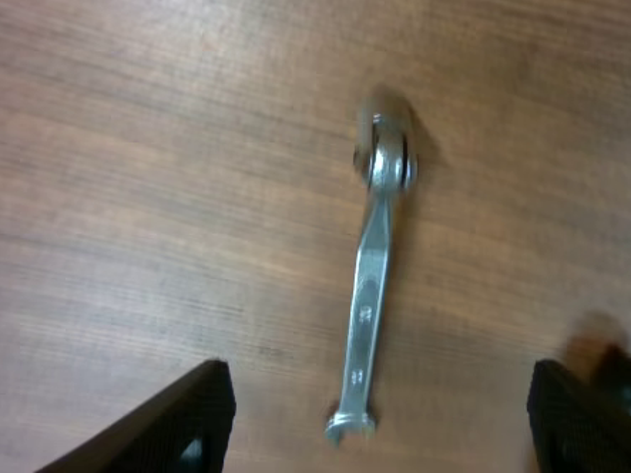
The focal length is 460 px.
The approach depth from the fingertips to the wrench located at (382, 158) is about 1.7 in.
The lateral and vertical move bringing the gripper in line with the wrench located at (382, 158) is 0.0 in right and 1.3 in up.
